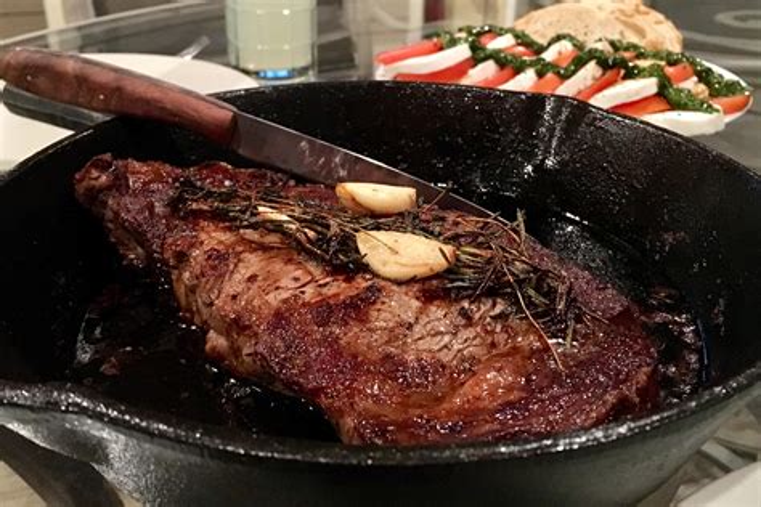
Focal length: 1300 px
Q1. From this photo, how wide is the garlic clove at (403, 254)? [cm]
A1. 1.8 centimeters.

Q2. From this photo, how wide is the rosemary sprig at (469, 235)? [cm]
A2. 3.2 centimeters.

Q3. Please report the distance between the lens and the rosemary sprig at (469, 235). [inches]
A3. 19.4 inches.

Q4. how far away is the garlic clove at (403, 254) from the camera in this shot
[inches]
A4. 18.5 inches.

